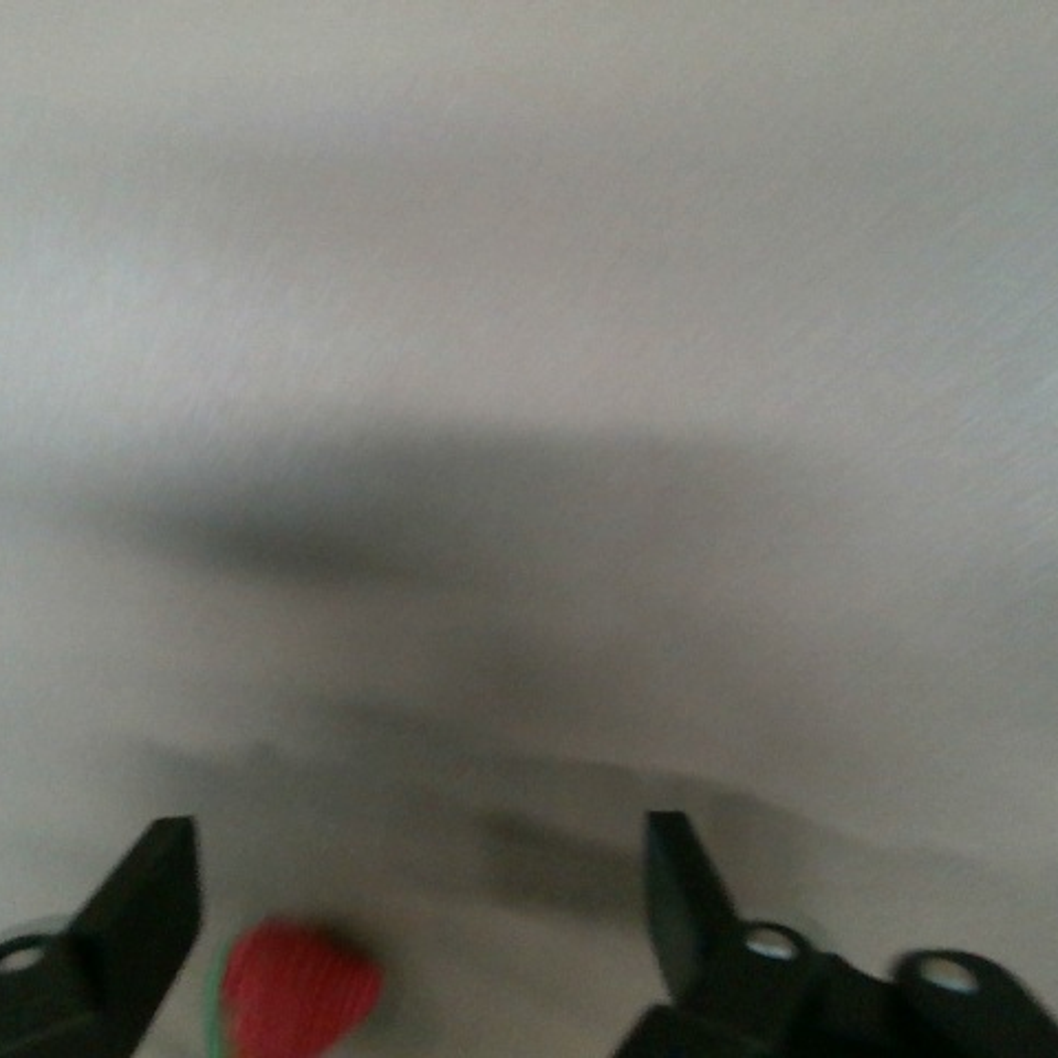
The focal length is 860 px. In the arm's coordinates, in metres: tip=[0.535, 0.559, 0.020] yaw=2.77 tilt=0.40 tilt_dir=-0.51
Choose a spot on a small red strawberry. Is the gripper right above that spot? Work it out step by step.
Small red strawberry: at (294, 990)
Where the gripper would land: (462, 807)
Gap right in the image ≈ -0.032 m
Gap up in the image ≈ -0.038 m
Image right, in the arm's axes = (cos(yaw), sin(yaw)) = (cos(2.77), sin(2.77)) = (-0.932, 0.363)
Image up, in the arm's axes = (-sin(yaw), cos(yaw)) = (-0.363, -0.932)
Move = gap right × image right + gap up × image up = -0.032 × (-0.932, 0.363) + (-0.038) × (-0.363, -0.932) = (0.044, 0.024) m
New position = tip + move = (0.535, 0.559) + (0.044, 0.024) = (0.579, 0.583) m
Length of the move = √(0.044² + 0.024²) = 0.050 m
Lined up (within 0.02 m)? 0.050 ≥ 0.02, so no
